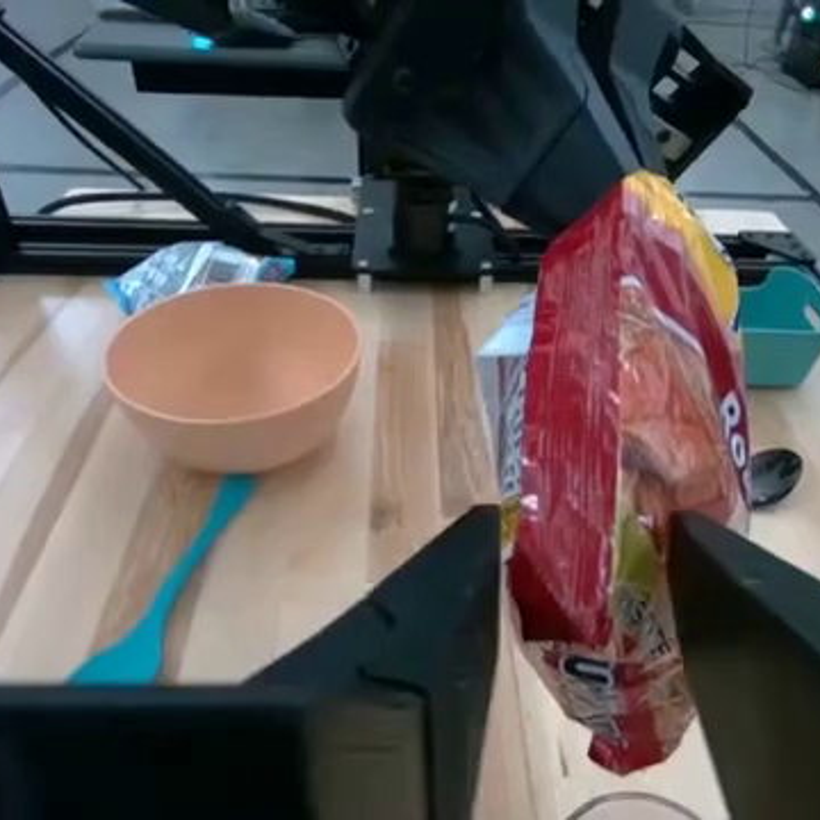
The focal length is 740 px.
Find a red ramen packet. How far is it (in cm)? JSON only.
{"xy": [622, 447], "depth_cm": 9.9}
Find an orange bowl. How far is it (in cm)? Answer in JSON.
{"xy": [233, 361], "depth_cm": 50.8}
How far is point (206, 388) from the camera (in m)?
0.497
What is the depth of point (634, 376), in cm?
10.6
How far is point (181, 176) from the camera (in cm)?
59.1
